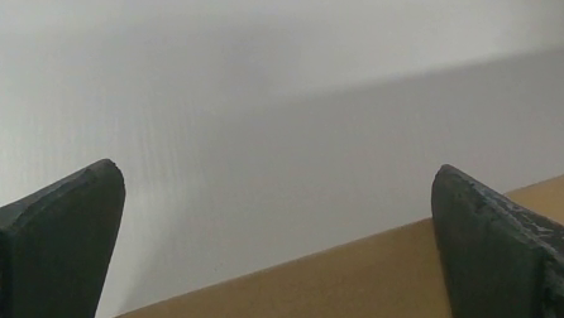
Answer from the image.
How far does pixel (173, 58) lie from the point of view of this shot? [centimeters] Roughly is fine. Approximately 32 centimeters.
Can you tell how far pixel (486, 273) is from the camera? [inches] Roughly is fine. Estimated at 4 inches.
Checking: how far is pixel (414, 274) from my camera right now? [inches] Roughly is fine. Roughly 6 inches.
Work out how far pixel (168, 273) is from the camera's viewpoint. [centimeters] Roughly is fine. Its depth is about 30 centimeters.
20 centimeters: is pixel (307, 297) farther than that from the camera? No.
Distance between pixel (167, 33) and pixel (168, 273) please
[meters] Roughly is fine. Around 0.14 meters, point to point.
